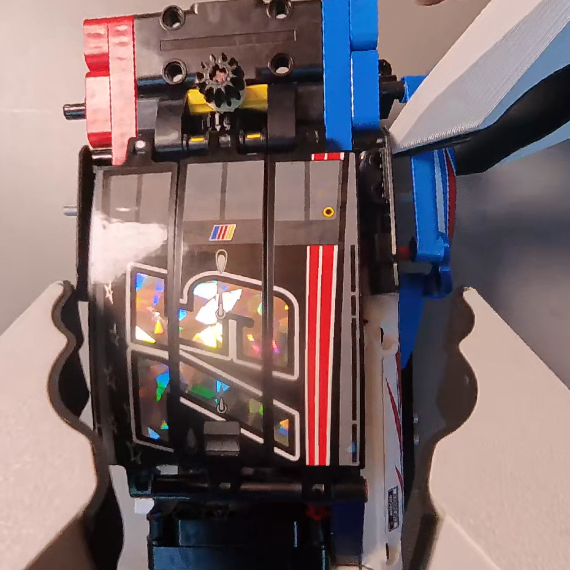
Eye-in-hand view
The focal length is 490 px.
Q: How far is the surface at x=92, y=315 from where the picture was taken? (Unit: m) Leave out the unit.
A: 0.127
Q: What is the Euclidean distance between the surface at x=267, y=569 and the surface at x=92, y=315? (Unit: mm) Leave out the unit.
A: 82
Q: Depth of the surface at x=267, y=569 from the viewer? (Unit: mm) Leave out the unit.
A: 126
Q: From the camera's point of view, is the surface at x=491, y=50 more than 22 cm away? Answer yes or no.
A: no
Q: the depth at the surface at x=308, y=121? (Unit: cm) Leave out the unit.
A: 13.9
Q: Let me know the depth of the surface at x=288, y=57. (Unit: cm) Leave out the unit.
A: 14.0
